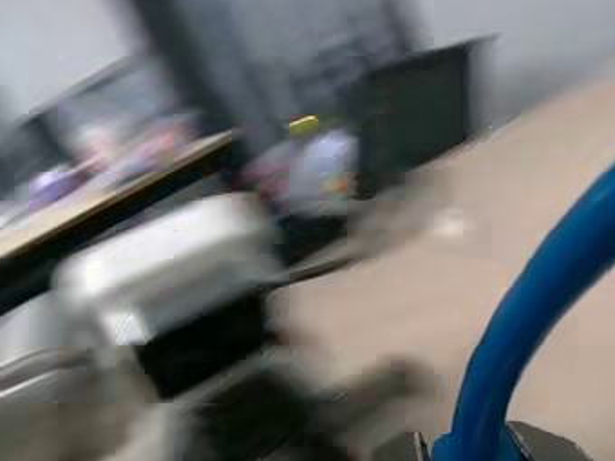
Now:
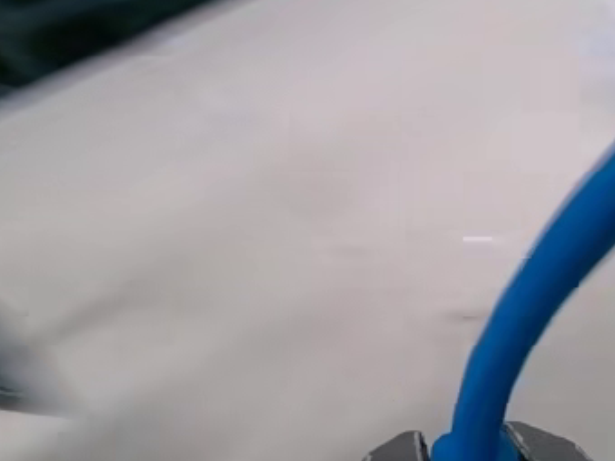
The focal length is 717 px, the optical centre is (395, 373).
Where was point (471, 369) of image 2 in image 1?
on the gripper
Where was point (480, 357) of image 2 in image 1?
on the gripper
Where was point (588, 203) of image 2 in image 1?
on the gripper
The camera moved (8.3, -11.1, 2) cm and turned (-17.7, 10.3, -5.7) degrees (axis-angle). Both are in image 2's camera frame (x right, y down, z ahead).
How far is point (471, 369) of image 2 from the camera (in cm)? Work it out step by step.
Match in image 1: it moves with the camera, so can't triangulate
Depth ≈ 7.2 cm
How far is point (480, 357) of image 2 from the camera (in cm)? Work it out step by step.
Match in image 1: it moves with the camera, so can't triangulate
Depth ≈ 7.1 cm
